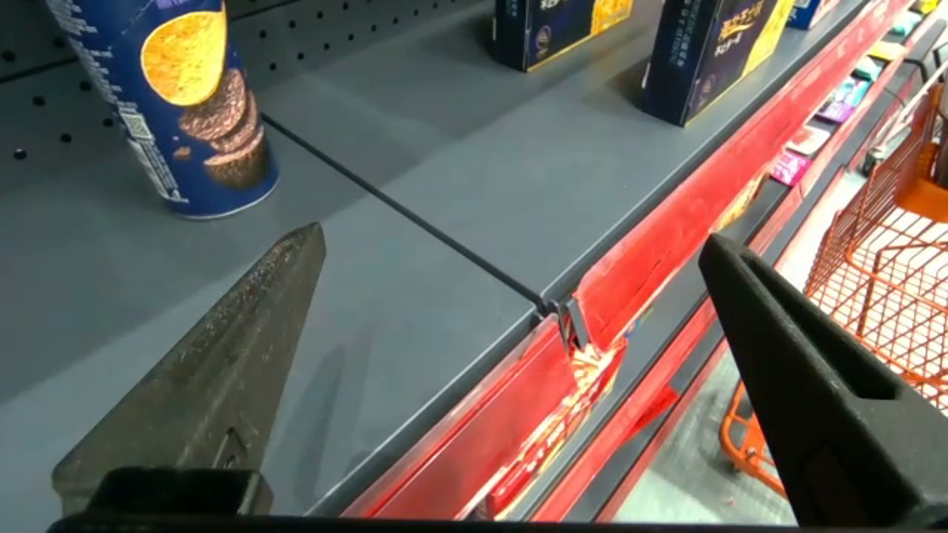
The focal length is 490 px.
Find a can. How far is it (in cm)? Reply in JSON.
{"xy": [156, 54], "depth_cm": 20.9}
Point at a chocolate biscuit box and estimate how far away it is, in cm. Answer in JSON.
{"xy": [719, 34], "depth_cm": 30.7}
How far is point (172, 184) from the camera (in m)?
0.252
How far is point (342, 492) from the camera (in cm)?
17.5
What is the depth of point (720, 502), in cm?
101.7
